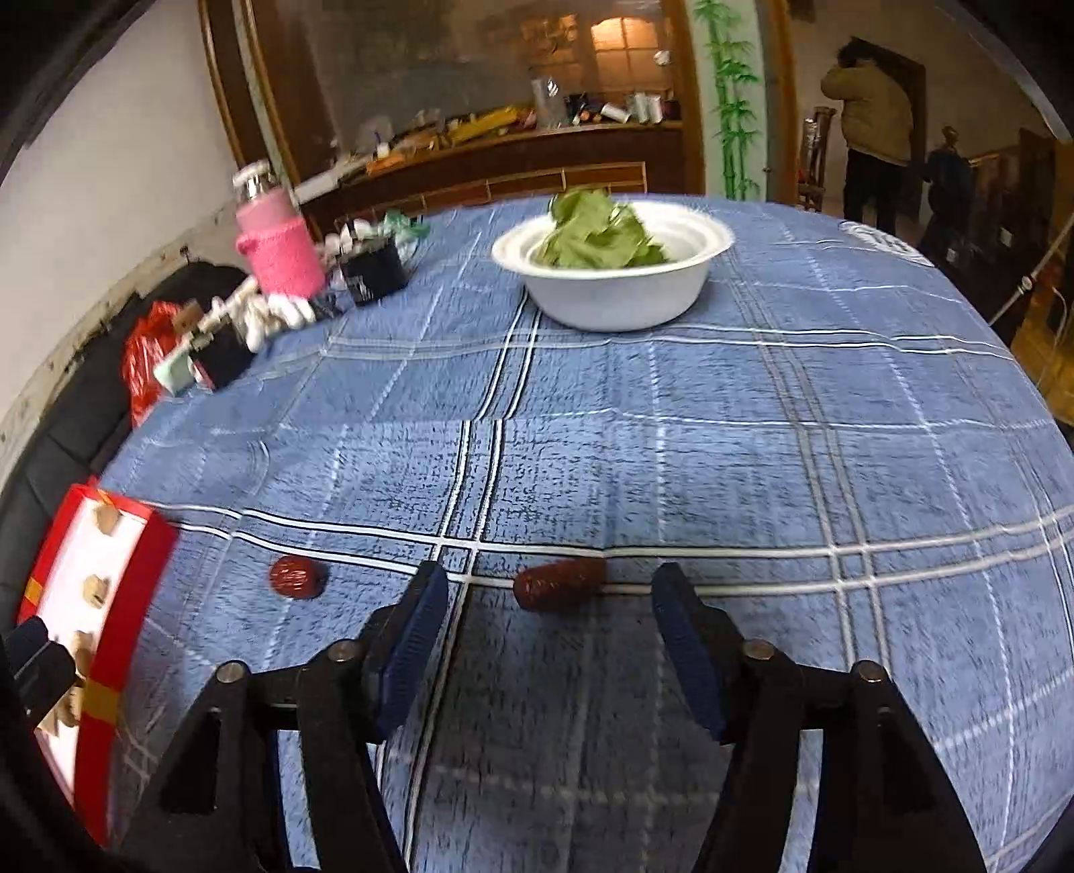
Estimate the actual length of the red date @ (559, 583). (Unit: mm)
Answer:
Best guess, 32 mm.
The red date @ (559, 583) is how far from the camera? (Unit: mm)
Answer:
130 mm from the camera.
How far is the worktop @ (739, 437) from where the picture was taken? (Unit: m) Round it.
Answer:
About 0.17 m.
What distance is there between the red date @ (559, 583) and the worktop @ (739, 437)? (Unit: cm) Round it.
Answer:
It's about 10 cm.
